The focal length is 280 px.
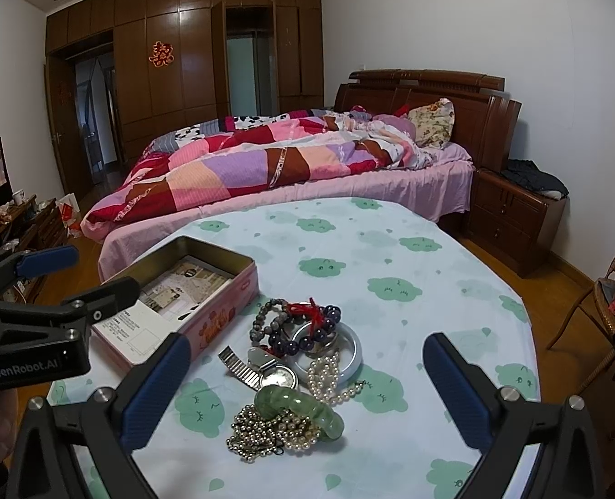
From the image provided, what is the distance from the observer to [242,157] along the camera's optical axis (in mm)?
1046

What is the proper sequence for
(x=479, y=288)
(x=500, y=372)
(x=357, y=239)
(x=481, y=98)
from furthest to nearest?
(x=481, y=98)
(x=357, y=239)
(x=479, y=288)
(x=500, y=372)

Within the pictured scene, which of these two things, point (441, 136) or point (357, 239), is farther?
point (441, 136)

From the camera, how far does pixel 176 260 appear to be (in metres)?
0.394

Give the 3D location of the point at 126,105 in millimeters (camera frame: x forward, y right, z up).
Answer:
(2382, -2050, 1664)

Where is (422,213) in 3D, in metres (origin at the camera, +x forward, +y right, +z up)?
(1.337, 0.589, 0.185)

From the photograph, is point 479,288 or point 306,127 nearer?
point 479,288

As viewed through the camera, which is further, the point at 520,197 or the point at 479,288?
the point at 520,197

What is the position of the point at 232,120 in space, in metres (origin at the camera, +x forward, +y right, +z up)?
(2.054, -0.607, 1.059)

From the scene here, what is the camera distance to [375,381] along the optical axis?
9.12 inches

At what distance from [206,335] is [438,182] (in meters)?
1.372

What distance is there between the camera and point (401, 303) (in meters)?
0.318

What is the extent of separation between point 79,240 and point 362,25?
11.197 ft

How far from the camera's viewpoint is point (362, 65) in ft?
8.090

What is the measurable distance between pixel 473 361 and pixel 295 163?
1.014m

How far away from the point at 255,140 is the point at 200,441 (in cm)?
128.0

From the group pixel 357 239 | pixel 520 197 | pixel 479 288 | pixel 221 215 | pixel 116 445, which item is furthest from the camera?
pixel 520 197

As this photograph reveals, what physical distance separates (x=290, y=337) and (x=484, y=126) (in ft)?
5.674

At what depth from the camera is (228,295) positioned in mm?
293

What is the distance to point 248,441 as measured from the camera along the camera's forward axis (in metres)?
0.179

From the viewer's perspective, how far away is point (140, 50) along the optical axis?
210.2 centimetres

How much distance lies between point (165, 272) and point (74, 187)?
3510mm

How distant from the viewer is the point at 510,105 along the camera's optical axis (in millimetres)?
1154
